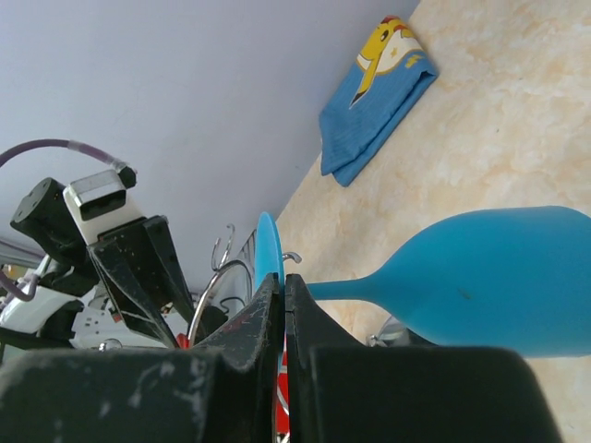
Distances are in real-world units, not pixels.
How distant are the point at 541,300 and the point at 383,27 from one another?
593 mm

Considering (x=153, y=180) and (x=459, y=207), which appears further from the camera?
(x=153, y=180)

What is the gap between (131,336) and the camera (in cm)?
63.3

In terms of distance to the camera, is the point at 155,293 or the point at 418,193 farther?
the point at 418,193

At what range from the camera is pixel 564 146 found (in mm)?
322

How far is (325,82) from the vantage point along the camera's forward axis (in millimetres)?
722

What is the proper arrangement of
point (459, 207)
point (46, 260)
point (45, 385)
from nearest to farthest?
point (45, 385)
point (459, 207)
point (46, 260)

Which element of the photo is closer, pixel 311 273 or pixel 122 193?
pixel 122 193

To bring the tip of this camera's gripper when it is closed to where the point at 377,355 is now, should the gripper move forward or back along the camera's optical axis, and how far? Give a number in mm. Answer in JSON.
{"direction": "back", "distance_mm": 116}

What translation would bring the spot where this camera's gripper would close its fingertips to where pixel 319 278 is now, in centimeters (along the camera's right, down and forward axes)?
(4.5, 7.1, 46.7)

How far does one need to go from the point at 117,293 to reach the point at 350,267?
1.066 feet

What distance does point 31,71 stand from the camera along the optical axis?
63.0cm

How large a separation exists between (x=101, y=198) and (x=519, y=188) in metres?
0.390

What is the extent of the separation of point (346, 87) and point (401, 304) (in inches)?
24.16

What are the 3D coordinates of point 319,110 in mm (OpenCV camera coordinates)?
(50, -240, 758)

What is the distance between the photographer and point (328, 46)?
0.679 metres

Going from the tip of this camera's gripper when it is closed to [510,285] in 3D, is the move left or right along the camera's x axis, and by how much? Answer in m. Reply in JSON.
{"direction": "right", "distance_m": 0.087}

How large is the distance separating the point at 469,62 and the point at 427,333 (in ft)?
1.411

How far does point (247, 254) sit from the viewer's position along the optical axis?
940mm

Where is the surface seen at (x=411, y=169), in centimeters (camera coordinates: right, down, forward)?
(15.8, -7.6, 49.4)

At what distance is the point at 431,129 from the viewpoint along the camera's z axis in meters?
0.480

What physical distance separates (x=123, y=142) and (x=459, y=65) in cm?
63.2

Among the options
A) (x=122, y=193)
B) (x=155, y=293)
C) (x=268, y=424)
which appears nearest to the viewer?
(x=268, y=424)

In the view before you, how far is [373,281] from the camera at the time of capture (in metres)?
0.155

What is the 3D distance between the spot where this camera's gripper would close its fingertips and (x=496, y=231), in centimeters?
9.0

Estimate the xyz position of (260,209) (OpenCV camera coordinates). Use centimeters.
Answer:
(-8.6, -3.9, 90.6)

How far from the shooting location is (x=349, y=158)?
1.984 feet
